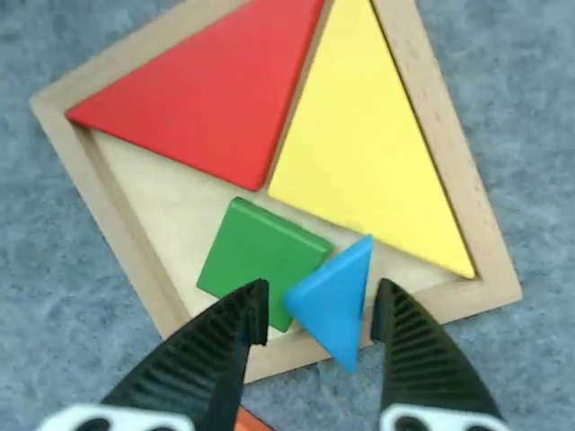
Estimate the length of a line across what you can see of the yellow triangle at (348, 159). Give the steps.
Actual size: about 4.8 cm
Edge pixels: (267, 191), (421, 132)
Apparent size = sqrt((421 - 267)^2 + (191 - 132)^2) = 165 px
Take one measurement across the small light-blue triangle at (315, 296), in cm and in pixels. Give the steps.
Actual size: about 2.3 cm
Edge pixels: (286, 292), (363, 303)
Apparent size = sqrt((363 - 286)^2 + (303 - 292)^2) = 78 px
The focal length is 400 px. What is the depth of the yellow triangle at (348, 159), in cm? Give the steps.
Distance = focal length * actual size / apparent size = 400 * 4.8 / 165 = 11.6 cm
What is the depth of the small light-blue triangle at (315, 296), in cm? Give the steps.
Distance = focal length * actual size / apparent size = 400 * 2.3 / 78 = 11.8 cm
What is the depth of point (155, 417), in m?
0.07
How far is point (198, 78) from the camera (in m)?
0.12
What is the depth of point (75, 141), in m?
0.14
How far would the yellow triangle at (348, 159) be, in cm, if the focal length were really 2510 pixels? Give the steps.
Distance = focal length * actual size / apparent size = 2510 * 4.8 / 165 = 73.0 cm
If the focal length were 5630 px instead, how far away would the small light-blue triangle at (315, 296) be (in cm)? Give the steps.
Distance = focal length * actual size / apparent size = 5630 * 2.3 / 78 = 166.0 cm
